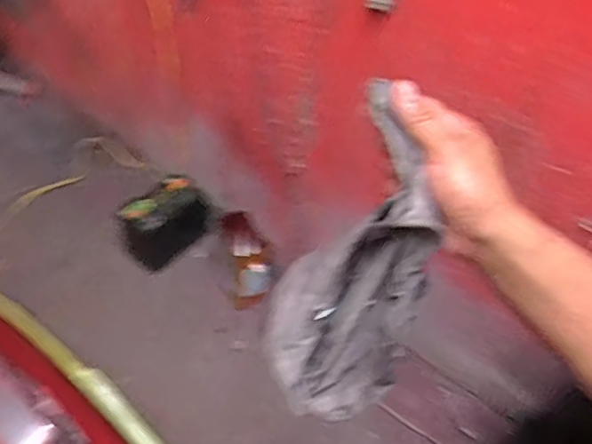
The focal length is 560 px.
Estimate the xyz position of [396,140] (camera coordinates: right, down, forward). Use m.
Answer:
(0.074, -0.060, 0.414)

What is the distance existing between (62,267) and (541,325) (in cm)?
175.3

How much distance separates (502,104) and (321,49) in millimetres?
392

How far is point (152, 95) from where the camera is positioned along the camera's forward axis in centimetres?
164.4

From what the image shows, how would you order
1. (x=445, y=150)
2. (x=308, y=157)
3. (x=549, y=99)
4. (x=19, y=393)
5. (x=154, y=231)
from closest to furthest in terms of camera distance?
(x=445, y=150), (x=19, y=393), (x=549, y=99), (x=308, y=157), (x=154, y=231)

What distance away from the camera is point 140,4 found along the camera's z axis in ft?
4.647

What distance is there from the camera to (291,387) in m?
0.536

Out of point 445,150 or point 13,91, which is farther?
point 13,91

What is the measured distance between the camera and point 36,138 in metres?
2.330

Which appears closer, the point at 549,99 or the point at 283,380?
the point at 283,380

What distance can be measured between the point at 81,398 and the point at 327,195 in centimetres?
77.9

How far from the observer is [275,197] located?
5.080 ft

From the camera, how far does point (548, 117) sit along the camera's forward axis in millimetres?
1067

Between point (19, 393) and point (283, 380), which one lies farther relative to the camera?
point (19, 393)

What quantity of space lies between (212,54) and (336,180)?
17.07 inches

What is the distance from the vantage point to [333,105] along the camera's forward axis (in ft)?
4.172

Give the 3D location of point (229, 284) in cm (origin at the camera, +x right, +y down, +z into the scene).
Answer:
(-20.8, 19.7, 176.5)

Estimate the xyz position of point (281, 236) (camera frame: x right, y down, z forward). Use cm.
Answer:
(-4.2, 4.2, 162.3)

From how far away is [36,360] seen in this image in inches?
35.81

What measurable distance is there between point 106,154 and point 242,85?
35.52 inches

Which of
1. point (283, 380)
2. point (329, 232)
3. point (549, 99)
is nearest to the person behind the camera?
point (283, 380)

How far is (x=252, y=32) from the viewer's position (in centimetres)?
126.2

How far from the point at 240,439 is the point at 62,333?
73.4 centimetres
